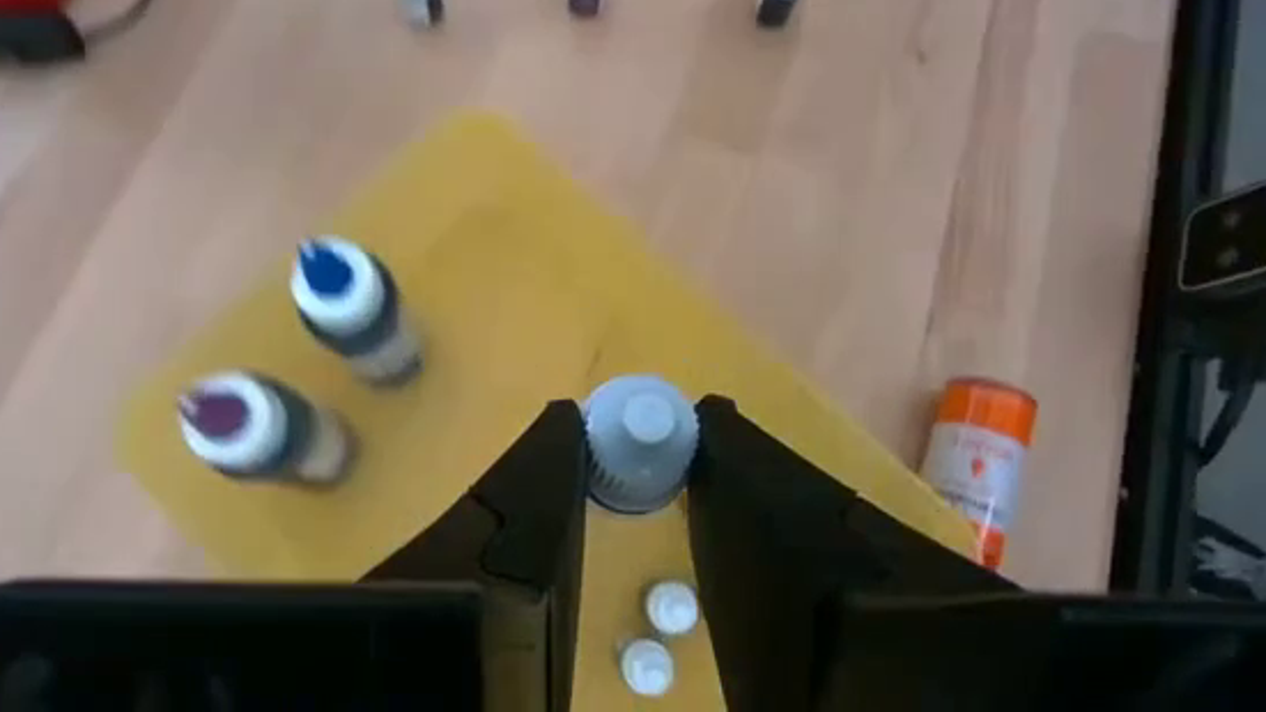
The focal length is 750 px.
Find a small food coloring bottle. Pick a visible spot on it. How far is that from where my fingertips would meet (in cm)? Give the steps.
Where the fingertips would meet: at (611, 437), depth ≈ 11.0 cm
Small food coloring bottle: at (637, 444), depth ≈ 9.2 cm
Ahead = object depth - fingertip depth = 9.2 - 11.0 = -1.8 cm
Right of the fingertips ≈ 0.2 cm
Down from the fingertips ≈ -0.2 cm
Straight-line distance = √(ahead² + right² + down²) = √((-1.8)² + 0.2² + (-0.2)²) = 1.8 cm
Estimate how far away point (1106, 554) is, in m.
0.316
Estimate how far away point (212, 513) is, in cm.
30.8
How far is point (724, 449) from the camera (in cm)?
8.6
